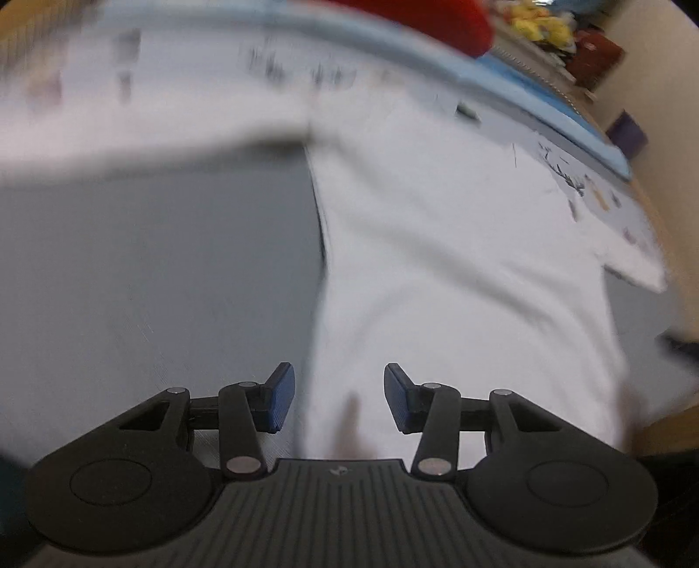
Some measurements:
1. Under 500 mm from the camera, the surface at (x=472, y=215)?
yes
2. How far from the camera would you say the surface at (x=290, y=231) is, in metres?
0.254 m
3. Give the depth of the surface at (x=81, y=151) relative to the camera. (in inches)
8.5 in
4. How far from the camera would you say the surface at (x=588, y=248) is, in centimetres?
42.3 cm
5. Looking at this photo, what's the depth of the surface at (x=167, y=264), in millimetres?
208 mm
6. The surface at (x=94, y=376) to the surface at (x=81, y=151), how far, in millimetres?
224 mm
